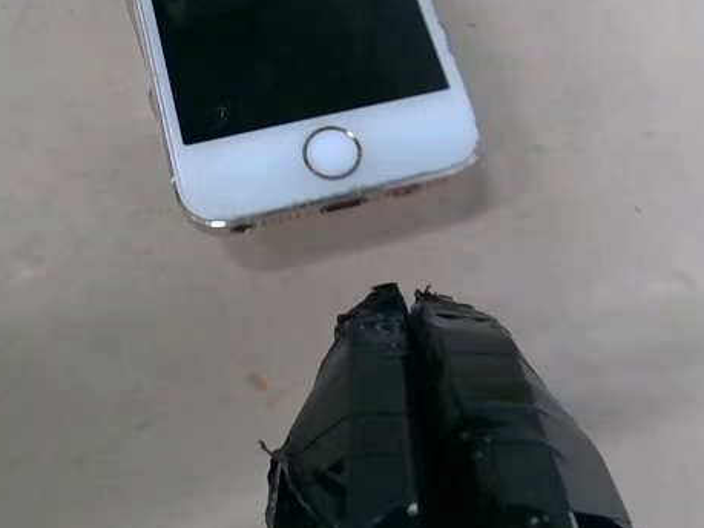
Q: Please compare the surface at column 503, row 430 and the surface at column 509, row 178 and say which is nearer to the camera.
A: the surface at column 503, row 430
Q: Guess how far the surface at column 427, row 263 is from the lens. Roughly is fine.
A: 122 millimeters
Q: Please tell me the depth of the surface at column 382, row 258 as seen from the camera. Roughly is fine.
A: 121 millimeters
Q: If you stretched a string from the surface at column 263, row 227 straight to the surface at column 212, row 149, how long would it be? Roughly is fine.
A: 18 millimeters
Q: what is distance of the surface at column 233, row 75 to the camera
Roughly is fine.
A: 115 millimeters
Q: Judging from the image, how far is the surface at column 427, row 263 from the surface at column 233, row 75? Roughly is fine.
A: 52 millimeters
